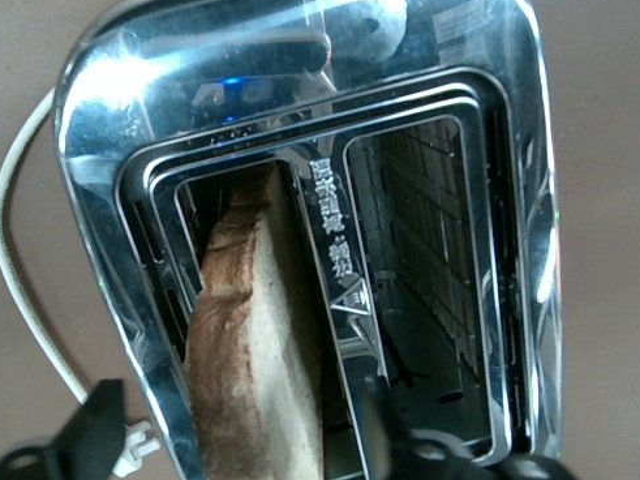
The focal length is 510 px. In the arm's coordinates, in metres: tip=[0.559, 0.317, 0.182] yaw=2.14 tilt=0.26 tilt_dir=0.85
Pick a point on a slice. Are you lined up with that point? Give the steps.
Slice: pixel (252, 339)
Where the gripper would land: (246, 396)
Error right in the picture ≈ 0.003 m
Error up in the picture ≈ 0.035 m
Picture right, in the arm's axes = (cos(yaw), sin(yaw)) = (cos(2.14), sin(2.14)) = (-0.539, 0.842)
Picture up, in the arm's axes = (-sin(yaw), cos(yaw)) = (-0.842, -0.539)
Move = error right * picture right + error up * picture up = 0.003 * (-0.539, 0.842) + 0.035 * (-0.842, -0.539) = (-0.031, -0.016) m
New position = tip + move = (0.559, 0.317) + (-0.031, -0.016) = (0.528, 0.301) m
Distance to move = sqrt((-0.031)^2 + (-0.016)^2) = 0.035 m
Lined up (within 0.02 m)? 0.035 >= 0.02, so no
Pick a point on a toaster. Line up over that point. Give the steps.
Toaster: pixel (368, 61)
Where the gripper would land: (246, 396)
Error right in the picture ≈ 0.039 m
Error up in the picture ≈ 0.103 m
Picture right, in the arm's axes = (cos(yaw), sin(yaw)) = (cos(2.14), sin(2.14)) = (-0.539, 0.842)
Picture up, in the arm's axes = (-sin(yaw), cos(yaw)) = (-0.842, -0.539)
Move = error right * picture right + error up * picture up = 0.039 * (-0.539, 0.842) + 0.103 * (-0.842, -0.539) = (-0.108, -0.023) m
New position = tip + move = (0.559, 0.317) + (-0.108, -0.023) = (0.451, 0.294) m
Distance to move = sqrt((-0.108)^2 + (-0.023)^2) = 0.110 m
Lined up before the move (within 0.02 m)? 0.110 >= 0.02, so no
